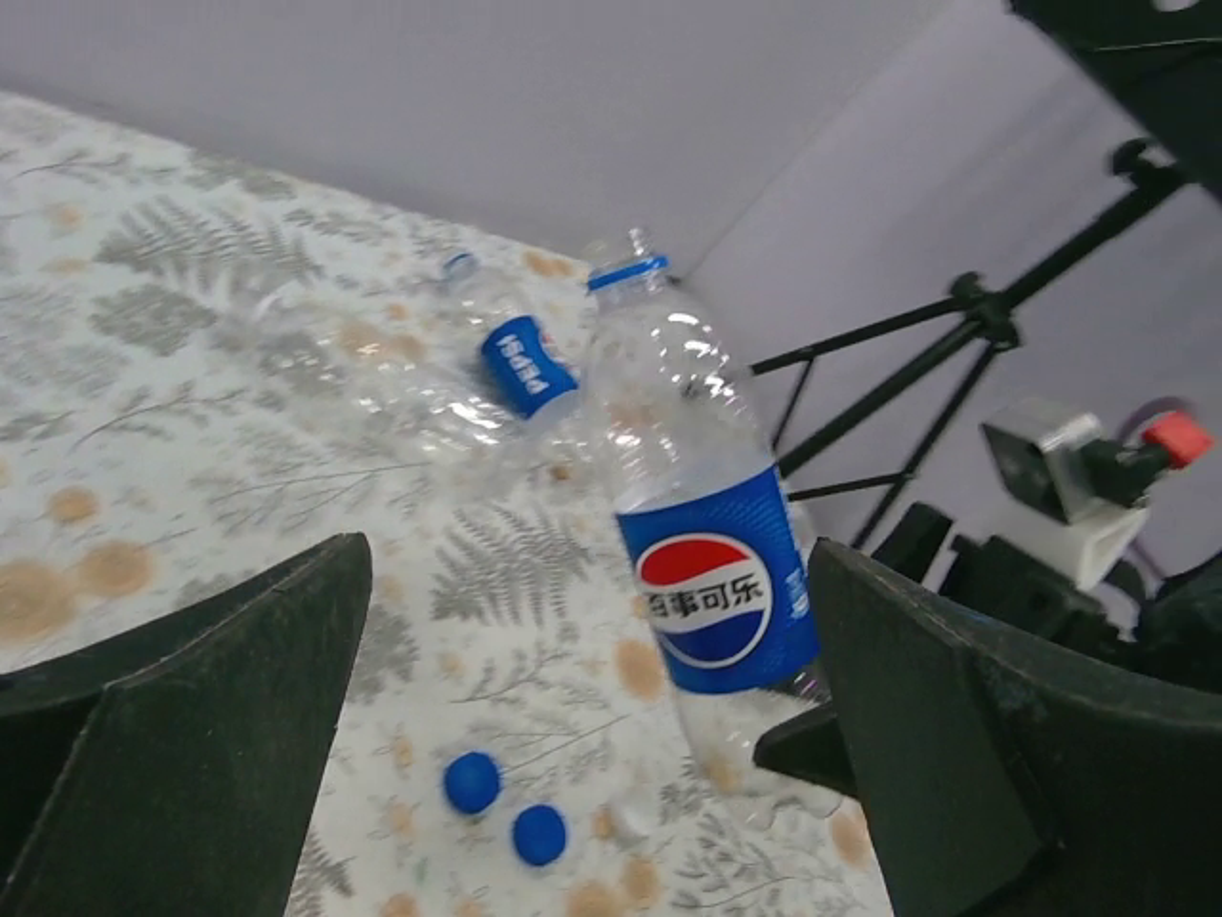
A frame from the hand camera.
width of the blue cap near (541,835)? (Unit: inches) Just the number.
1.2
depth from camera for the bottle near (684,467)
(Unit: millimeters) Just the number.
262
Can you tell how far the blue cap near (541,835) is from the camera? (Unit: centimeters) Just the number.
40.4
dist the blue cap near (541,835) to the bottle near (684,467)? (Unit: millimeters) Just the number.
252
